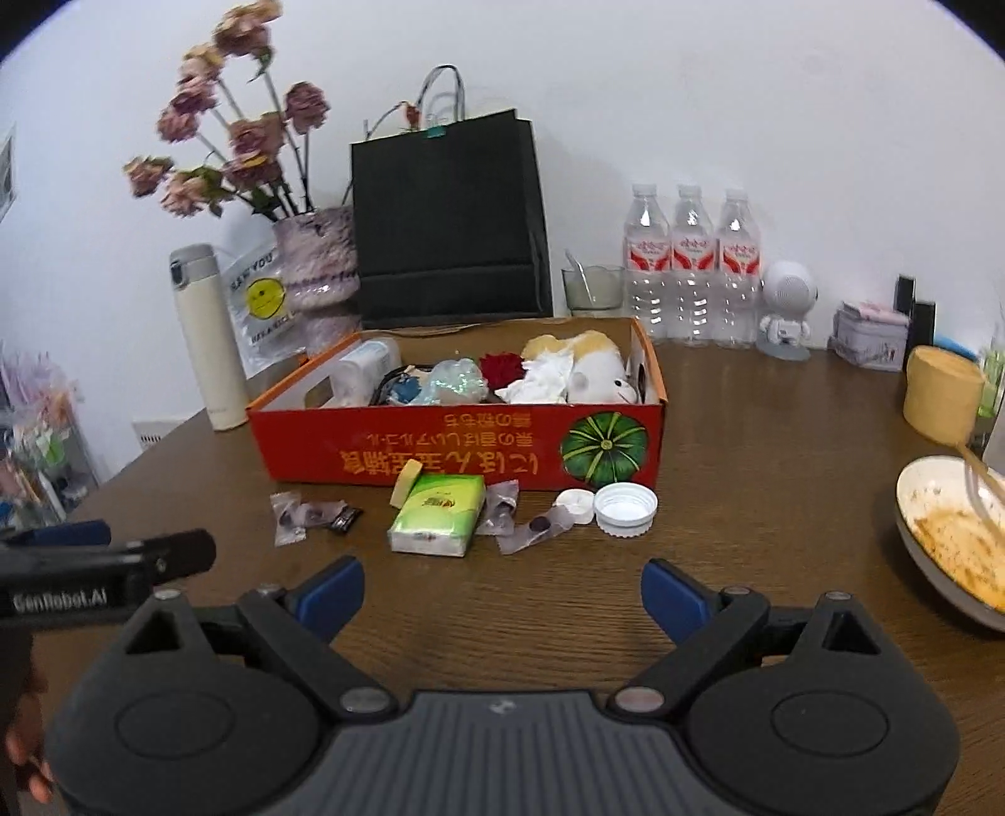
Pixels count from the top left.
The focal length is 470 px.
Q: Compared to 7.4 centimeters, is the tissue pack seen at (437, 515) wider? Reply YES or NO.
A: NO
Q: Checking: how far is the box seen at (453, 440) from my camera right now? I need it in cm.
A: It's 32.0 centimeters away.
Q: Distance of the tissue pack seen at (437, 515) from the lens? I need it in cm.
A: It's about 28.8 centimeters away.
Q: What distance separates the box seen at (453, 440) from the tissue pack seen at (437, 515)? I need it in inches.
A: Estimated: 2.3 inches.
